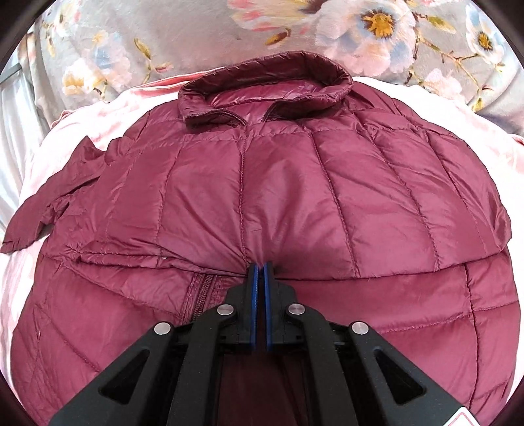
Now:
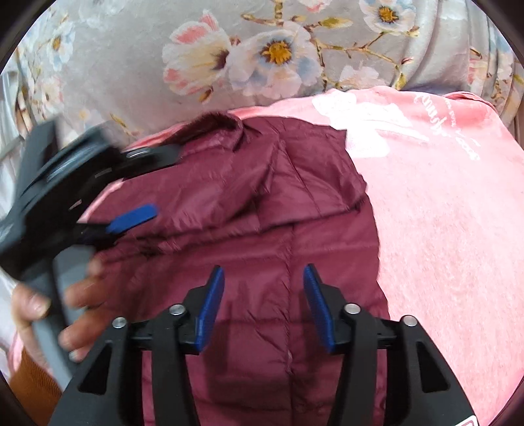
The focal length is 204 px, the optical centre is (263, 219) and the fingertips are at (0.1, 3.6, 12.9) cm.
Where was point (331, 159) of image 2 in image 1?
[486, 183]
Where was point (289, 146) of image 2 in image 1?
[433, 141]
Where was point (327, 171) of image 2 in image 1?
[482, 195]
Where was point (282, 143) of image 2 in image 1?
[422, 132]
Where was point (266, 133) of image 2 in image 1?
[383, 109]
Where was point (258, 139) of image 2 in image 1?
[375, 112]
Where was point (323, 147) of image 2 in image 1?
[470, 161]
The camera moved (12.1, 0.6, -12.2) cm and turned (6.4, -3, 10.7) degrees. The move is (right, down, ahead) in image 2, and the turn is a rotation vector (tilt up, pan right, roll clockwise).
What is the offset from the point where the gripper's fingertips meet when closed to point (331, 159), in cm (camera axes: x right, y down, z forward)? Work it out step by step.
In image 1: (486, 183)
Lens distortion: too large to triangulate
Estimated depth: about 21.2 cm
Right of the camera: about 7.6 cm
Down from the camera: about -6.7 cm
Offset = (right, down, depth) - fingertips = (7.6, -6.7, 21.2) - (0.1, 3.6, 12.9) = (7.5, -10.3, 8.3) cm
If I closed now, would that point be between the fingertips? no
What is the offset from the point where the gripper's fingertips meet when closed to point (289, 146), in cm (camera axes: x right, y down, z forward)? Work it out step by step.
In image 1: (433, 141)
Lens distortion: too large to triangulate
Estimated depth: about 26.0 cm
Right of the camera: about 3.4 cm
Down from the camera: about -9.8 cm
Offset = (right, down, depth) - fingertips = (3.4, -9.8, 26.0) - (0.1, 3.6, 12.9) = (3.3, -13.4, 13.1) cm
If I closed now, would that point be between the fingertips? no
